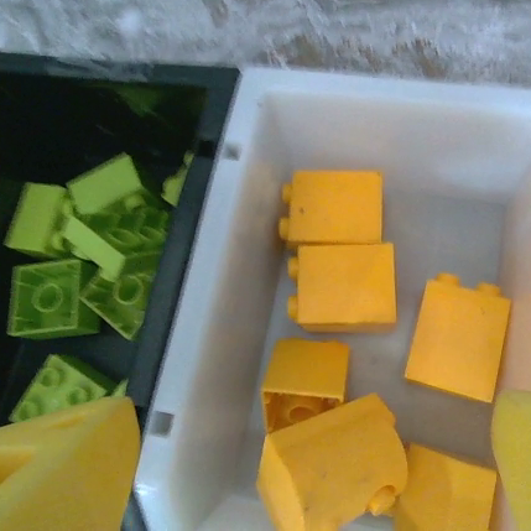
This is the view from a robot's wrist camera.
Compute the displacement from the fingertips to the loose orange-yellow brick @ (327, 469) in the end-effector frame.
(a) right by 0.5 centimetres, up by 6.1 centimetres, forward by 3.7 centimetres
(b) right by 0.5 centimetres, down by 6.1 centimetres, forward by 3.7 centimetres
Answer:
(b) right by 0.5 centimetres, down by 6.1 centimetres, forward by 3.7 centimetres
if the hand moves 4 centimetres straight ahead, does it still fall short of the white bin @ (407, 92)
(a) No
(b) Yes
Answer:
(b) Yes
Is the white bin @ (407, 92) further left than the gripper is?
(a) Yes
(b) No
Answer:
(b) No
